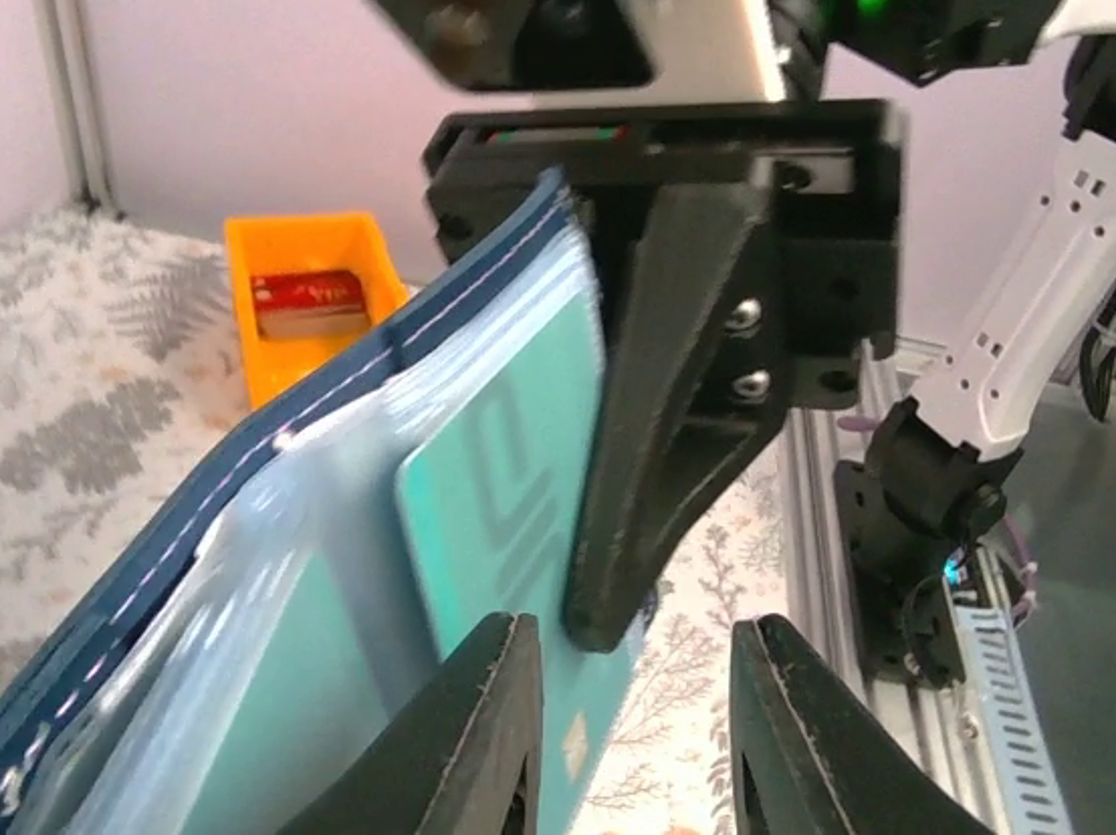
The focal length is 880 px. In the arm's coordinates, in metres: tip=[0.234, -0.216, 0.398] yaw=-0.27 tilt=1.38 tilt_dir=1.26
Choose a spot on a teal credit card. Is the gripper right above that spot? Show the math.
Teal credit card: at (491, 533)
Where the gripper would land: below the image
Offset right in the image ≈ -0.019 m
Offset up in the image ≈ 0.022 m
Image right, in the arm's axes = (cos(yaw), sin(yaw)) = (cos(-0.27), sin(-0.27)) = (0.964, -0.267)
Image up, in the arm's axes = (-sin(yaw), cos(yaw)) = (0.267, 0.964)
Move = offset right · image right + offset up · image up = -0.019 · (0.964, -0.267) + 0.022 · (0.267, 0.964) = (-0.012, 0.026) m
Goal = tip + move = (0.234, -0.216) + (-0.012, 0.026) = (0.222, -0.190) m
Length of the move = √((-0.012)² + 0.026²) = 0.029 m
Lined up (within 0.02 m)? 0.029 ≥ 0.02, so no
